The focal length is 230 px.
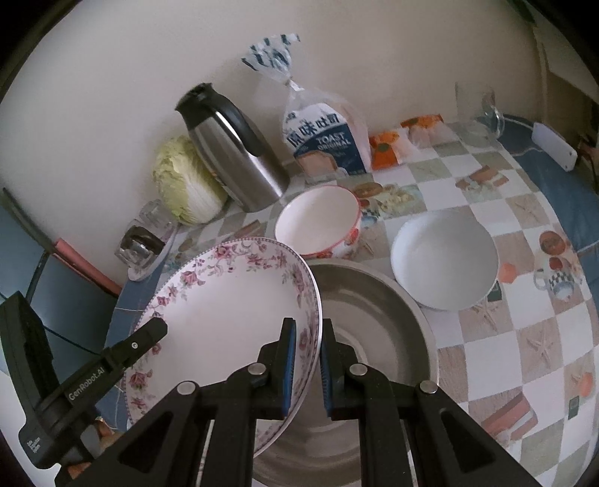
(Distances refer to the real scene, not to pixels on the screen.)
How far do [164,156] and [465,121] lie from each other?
0.611 metres

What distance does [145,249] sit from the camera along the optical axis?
1.751ft

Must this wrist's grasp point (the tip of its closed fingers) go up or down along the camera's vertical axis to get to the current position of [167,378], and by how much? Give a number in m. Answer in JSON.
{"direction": "down", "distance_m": 0.061}

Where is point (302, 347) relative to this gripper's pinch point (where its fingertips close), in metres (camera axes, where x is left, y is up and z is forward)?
(0.002, -0.013, 0.002)

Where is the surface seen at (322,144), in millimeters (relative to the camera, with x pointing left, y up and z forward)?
(-30, 193, 336)

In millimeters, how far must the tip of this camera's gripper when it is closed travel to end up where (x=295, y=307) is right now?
22

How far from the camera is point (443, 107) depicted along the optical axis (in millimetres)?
348

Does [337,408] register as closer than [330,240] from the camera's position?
Yes

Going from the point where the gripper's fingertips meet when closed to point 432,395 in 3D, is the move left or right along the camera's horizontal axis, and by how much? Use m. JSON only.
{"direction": "right", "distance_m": 0.042}

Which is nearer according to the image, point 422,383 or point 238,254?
point 422,383

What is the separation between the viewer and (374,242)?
29.6 centimetres

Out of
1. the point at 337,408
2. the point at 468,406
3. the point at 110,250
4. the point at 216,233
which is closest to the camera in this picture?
the point at 337,408

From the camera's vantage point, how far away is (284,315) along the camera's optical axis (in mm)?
154

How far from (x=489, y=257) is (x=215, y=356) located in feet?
0.867

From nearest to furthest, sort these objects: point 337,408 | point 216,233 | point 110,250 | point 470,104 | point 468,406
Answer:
point 337,408
point 468,406
point 470,104
point 216,233
point 110,250

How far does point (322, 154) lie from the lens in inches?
14.01

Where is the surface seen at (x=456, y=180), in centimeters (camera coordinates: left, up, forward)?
(-24.0, 13.3, 28.7)

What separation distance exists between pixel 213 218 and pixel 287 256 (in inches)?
16.22

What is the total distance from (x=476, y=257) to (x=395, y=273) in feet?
0.307

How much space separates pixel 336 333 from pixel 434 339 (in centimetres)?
10.1

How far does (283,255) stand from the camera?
16.3 cm

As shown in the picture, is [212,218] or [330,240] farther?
[212,218]

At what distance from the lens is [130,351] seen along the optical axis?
122mm

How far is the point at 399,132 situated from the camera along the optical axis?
34.0 cm

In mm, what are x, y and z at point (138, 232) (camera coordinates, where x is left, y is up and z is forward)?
(433, 83, 485)

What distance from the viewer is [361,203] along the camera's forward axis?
0.342m

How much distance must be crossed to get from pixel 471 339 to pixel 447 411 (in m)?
0.185
